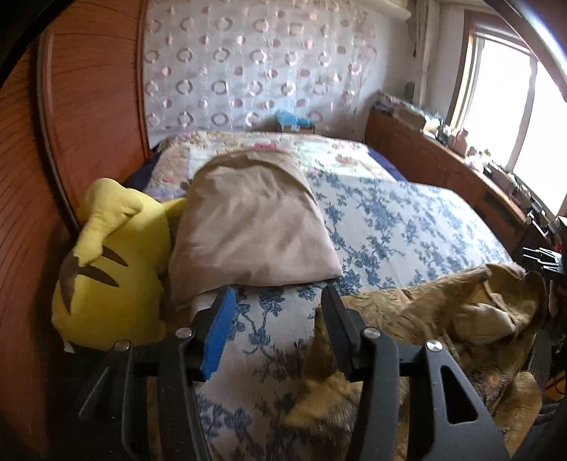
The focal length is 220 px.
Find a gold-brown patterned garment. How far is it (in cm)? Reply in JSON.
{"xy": [443, 319], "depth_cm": 13.2}
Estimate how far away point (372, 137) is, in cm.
200.3
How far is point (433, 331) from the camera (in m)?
0.128
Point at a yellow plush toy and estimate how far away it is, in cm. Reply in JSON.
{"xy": [110, 270], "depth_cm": 28.9}
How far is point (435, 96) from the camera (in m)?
1.383
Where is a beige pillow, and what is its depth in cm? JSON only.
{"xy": [247, 220], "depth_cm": 22.7}
